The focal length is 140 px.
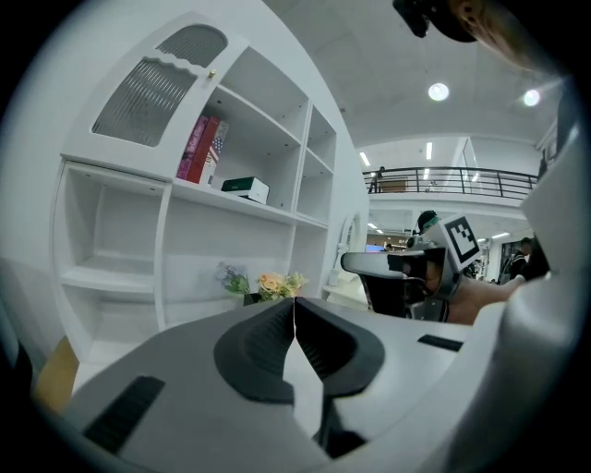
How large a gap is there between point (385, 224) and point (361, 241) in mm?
4229

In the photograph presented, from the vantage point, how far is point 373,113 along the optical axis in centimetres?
332.5

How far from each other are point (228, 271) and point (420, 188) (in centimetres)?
507.1

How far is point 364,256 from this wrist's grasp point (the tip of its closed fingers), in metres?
0.094

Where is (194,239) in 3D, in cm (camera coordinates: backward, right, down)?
(-49.9, -40.9, 2.9)

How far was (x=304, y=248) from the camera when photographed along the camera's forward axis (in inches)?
33.52

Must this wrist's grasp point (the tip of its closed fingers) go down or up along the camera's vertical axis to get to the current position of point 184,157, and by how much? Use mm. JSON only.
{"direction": "up", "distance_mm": 270}

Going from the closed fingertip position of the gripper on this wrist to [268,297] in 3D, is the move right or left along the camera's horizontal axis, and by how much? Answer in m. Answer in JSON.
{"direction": "left", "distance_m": 0.106}

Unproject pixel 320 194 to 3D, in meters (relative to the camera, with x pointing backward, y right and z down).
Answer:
(-0.797, 0.156, -0.225)

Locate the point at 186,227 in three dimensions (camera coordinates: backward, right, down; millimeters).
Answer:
(-474, -426, -19)

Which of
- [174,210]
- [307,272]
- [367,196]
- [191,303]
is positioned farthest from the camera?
[367,196]

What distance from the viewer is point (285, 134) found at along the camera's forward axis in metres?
0.490

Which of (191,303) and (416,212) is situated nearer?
(191,303)

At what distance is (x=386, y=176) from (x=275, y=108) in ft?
15.427

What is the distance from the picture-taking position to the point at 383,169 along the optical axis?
4317mm

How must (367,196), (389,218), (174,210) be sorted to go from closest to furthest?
(174,210) → (367,196) → (389,218)

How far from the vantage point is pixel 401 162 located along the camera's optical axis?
422.7 cm

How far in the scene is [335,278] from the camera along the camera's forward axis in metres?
1.268

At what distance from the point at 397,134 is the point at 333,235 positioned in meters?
5.001

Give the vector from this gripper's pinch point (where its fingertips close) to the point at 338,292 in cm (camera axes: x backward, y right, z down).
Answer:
(-108.4, 39.7, 49.8)

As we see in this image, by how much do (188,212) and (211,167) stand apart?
226 mm

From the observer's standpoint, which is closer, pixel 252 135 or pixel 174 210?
pixel 174 210

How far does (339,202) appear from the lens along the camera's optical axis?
1377 millimetres

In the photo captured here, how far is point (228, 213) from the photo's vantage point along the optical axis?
60.0cm

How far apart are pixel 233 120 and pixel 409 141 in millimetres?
6124

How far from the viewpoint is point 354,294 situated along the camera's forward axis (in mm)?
1159

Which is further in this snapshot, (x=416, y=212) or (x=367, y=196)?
(x=416, y=212)
